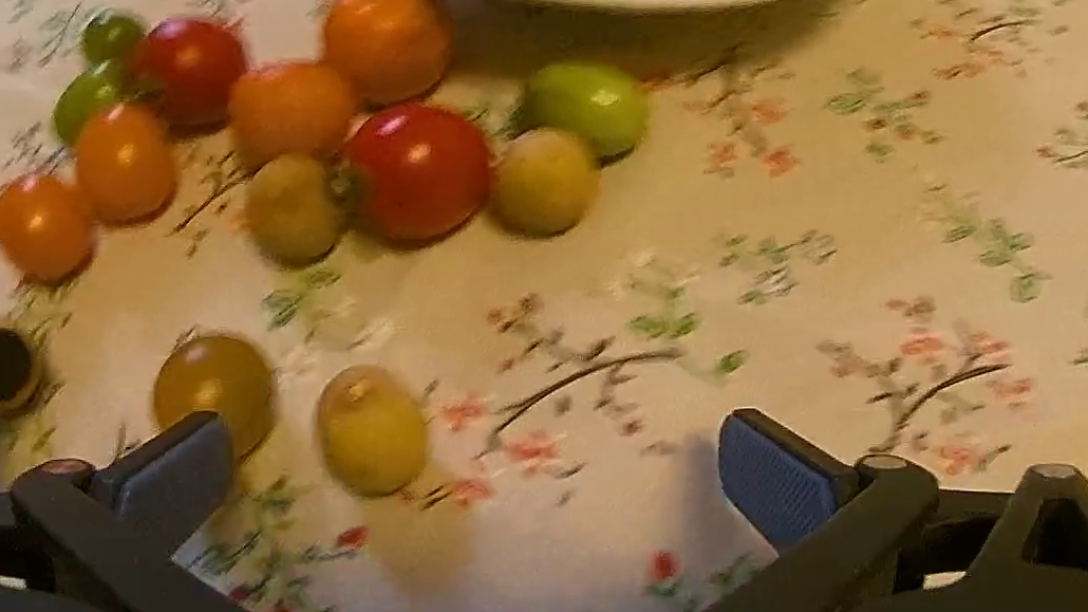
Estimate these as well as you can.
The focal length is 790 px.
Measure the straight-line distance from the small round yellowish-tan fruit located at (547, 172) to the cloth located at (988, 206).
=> 13.2 cm
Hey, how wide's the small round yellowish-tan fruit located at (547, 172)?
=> 2.6 cm
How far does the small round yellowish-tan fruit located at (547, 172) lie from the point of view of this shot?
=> 19.6 cm
